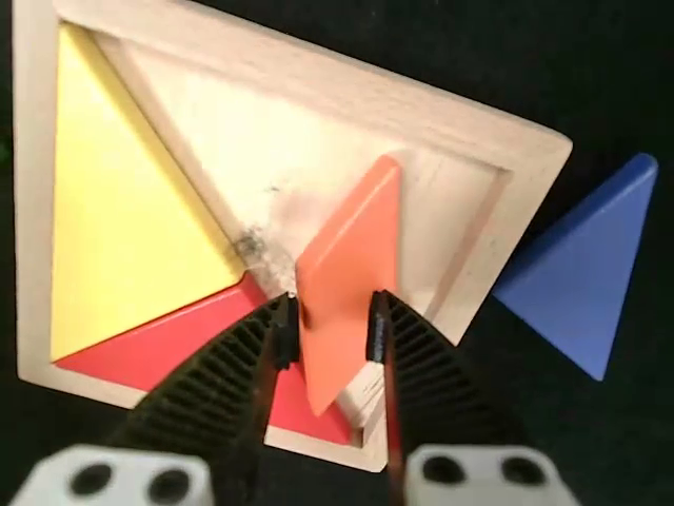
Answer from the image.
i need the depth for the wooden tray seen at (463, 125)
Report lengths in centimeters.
Depth: 10.8 cm.

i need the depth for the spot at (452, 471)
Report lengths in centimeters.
The spot at (452, 471) sits about 7.6 cm away.

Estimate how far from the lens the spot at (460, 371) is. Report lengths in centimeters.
9.7 cm.

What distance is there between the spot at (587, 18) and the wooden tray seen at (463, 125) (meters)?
About 0.033 m apart.

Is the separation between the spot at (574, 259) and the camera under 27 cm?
Yes

